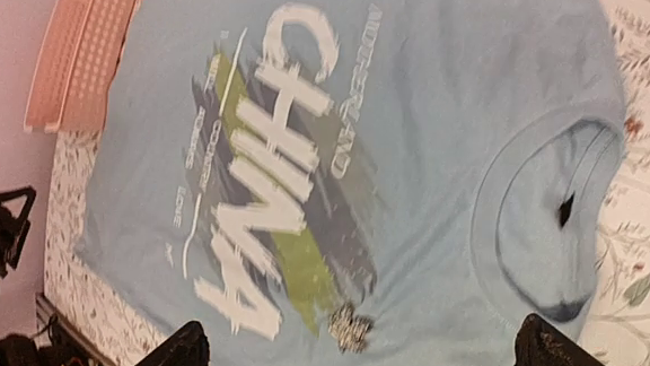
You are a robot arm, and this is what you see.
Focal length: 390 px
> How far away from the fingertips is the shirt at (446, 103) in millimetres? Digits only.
230
